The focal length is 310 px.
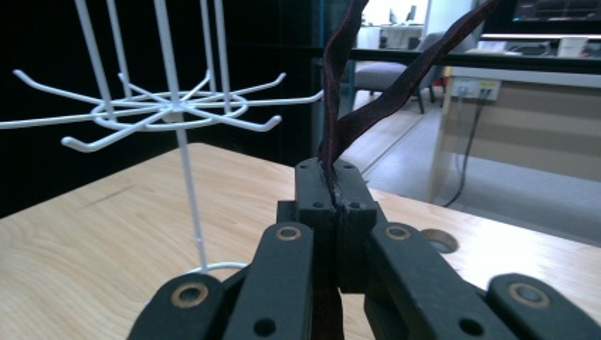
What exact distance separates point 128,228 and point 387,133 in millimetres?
2362

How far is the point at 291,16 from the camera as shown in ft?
4.476

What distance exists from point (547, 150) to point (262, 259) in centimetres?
151.4

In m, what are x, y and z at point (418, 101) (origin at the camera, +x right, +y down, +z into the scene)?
(1.224, -0.712, 3.138)

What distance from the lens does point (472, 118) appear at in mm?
1298

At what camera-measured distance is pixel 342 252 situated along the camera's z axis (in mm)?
83

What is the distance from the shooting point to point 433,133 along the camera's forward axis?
250.7cm

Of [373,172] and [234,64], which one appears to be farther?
[373,172]

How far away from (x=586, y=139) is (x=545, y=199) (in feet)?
1.963

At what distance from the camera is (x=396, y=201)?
473 mm

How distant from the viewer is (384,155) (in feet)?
7.058

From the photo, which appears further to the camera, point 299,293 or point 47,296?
point 47,296

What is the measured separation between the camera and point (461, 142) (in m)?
1.365

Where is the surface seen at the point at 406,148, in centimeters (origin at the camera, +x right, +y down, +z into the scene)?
(78.7, -16.8, 226.0)

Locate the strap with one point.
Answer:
(369, 106)

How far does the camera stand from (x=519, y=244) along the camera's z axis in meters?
0.380

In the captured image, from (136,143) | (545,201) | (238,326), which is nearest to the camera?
(238,326)

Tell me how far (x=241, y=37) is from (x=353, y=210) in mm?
1430
